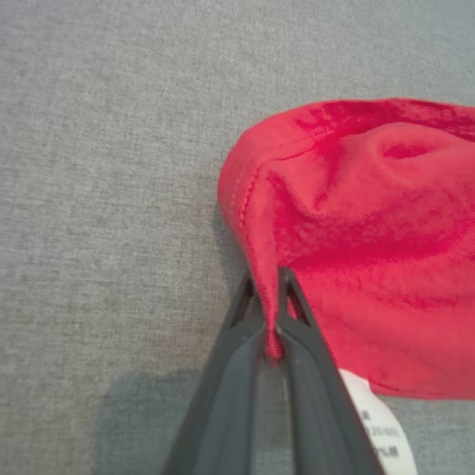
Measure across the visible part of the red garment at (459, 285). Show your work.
Actual span ≈ 13.4 cm
Opposite edges: (459, 106), (459, 398)
Span in pixels = 398 - 106 = 292 px
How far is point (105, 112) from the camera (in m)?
0.122
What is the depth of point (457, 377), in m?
0.124
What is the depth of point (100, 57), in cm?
13.0
